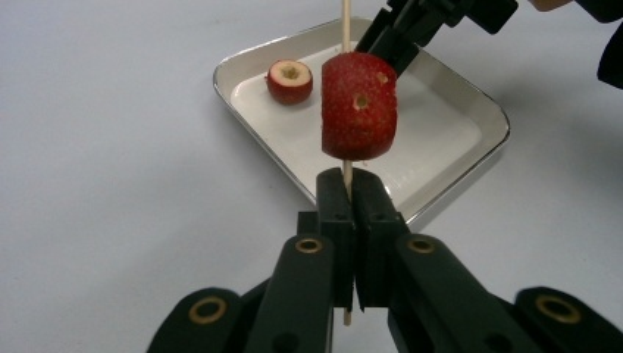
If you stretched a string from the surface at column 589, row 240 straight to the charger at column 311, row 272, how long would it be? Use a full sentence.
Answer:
I'd need a view that shows the charger, and this one doesn't.
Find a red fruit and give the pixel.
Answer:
column 360, row 108
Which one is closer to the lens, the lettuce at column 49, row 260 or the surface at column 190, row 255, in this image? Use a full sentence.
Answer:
I can't spot any lettuce.
